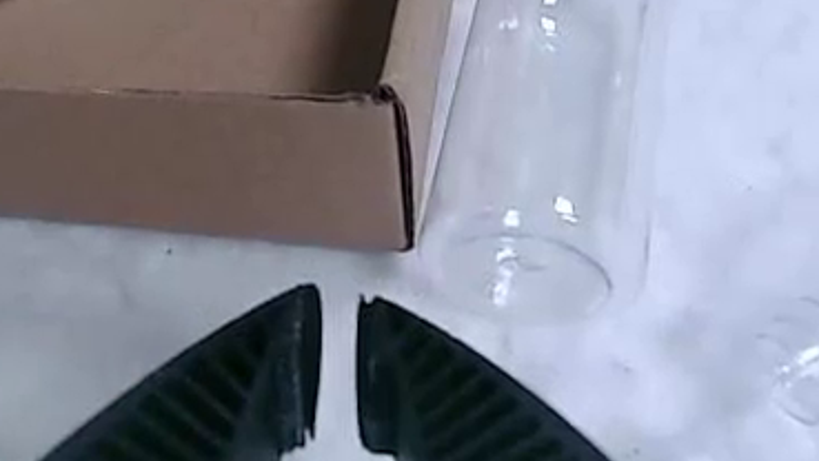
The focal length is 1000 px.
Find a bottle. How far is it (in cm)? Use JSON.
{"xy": [538, 231], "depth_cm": 21.9}
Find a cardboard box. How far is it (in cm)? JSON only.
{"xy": [220, 65], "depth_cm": 25.3}
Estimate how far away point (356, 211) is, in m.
0.20
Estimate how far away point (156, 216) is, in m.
0.21
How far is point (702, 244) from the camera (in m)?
0.22
